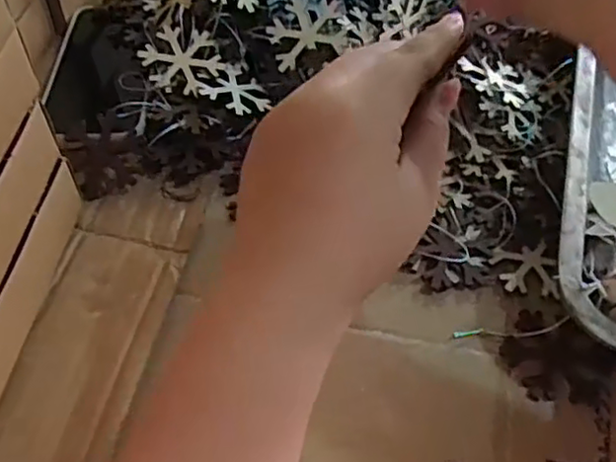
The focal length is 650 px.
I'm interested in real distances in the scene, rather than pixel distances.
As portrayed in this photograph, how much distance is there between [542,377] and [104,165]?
0.959 ft

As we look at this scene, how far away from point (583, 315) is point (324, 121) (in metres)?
0.181

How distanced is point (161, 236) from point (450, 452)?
0.207 metres

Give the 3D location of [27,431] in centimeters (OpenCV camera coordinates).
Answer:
(-13.9, 10.0, 31.6)

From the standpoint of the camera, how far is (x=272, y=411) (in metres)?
0.246

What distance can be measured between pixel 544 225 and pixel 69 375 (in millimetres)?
289

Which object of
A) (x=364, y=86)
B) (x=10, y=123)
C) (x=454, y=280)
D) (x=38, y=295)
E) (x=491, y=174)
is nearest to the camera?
(x=364, y=86)

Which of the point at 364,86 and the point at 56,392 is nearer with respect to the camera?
the point at 364,86

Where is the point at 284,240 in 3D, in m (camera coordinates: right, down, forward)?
(-0.009, 0.004, 0.244)

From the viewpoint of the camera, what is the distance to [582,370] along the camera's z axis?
36.2 centimetres

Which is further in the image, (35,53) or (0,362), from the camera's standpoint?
(35,53)

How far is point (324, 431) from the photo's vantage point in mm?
333

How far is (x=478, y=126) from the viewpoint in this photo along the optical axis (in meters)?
0.444

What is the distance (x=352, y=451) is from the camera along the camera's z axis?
1.079 feet

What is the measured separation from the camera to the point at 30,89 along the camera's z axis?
0.329 m

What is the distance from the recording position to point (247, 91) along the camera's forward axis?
44.5 cm

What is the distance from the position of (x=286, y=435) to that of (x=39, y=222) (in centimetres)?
18.7

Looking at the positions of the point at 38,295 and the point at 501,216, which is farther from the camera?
the point at 501,216

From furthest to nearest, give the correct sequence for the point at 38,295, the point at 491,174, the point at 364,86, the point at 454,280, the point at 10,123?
the point at 491,174 > the point at 454,280 > the point at 38,295 > the point at 10,123 > the point at 364,86

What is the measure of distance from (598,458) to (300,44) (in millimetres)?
304

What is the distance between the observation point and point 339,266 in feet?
0.798

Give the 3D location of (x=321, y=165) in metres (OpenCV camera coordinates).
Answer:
(0.005, -0.024, 0.234)

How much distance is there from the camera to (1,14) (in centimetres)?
29.3
